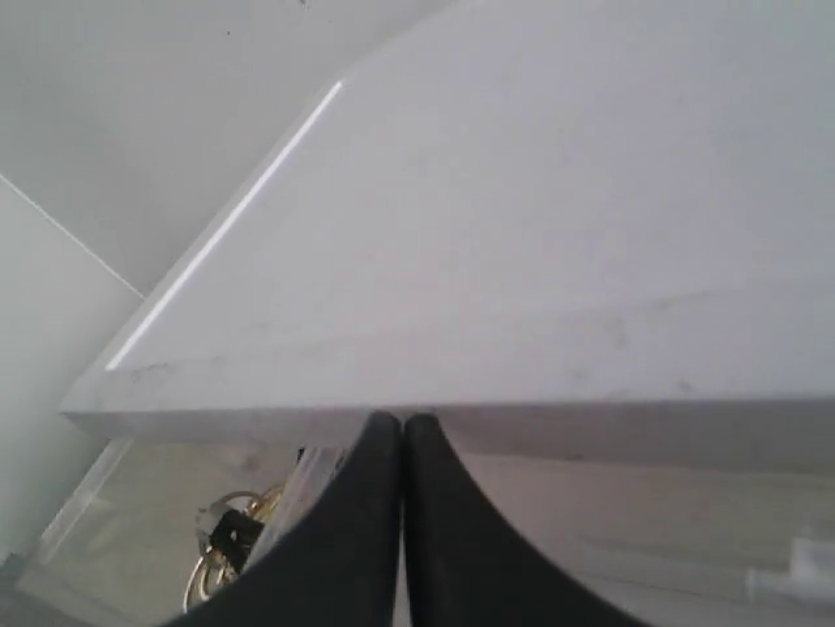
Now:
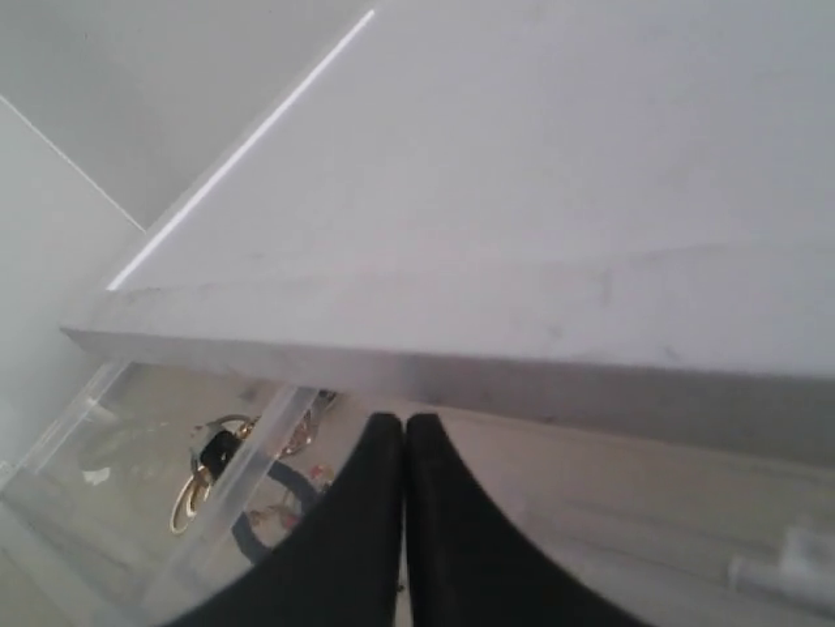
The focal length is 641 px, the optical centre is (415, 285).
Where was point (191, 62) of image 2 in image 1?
[170, 140]
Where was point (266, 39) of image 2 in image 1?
[243, 114]
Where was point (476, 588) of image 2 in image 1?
on the gripper
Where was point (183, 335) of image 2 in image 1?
[191, 406]
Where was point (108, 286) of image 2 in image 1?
[108, 365]
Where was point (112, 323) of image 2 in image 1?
[118, 401]
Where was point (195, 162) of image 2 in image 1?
[179, 235]
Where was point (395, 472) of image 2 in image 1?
on the gripper
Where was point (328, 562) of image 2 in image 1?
on the gripper
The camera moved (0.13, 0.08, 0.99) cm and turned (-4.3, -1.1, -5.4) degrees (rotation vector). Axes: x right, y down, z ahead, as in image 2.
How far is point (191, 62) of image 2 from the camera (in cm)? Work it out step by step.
In image 1: (170, 140)
Lens distortion: small
With the camera's turn undone = (170, 140) rotated by (4.3, 1.1, 5.4) degrees = (196, 67)
Shift in x = 196 - 191 = 5 px, too small to triangulate
Estimated depth ~ 52.3 cm
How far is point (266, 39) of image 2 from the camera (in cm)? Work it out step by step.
In image 1: (243, 114)
Lens distortion: small
With the camera's turn undone = (243, 114) rotated by (4.3, 1.1, 5.4) degrees = (272, 47)
Shift in y = 47 - 39 = 8 px, too small to triangulate
Estimated depth ~ 46.1 cm
